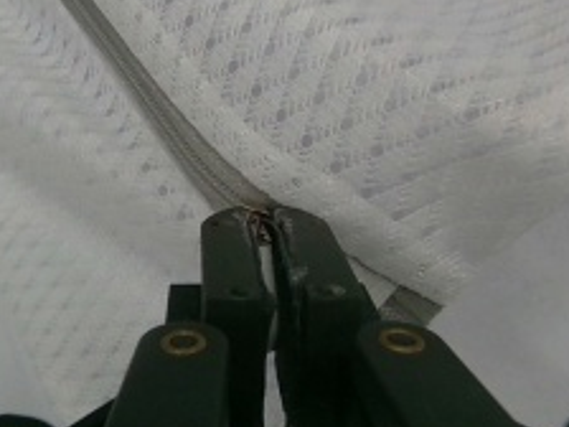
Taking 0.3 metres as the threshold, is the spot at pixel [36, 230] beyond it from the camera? No
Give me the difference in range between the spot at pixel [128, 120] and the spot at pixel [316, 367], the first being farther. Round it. 0.06 metres
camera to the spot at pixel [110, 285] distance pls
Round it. 0.12 metres
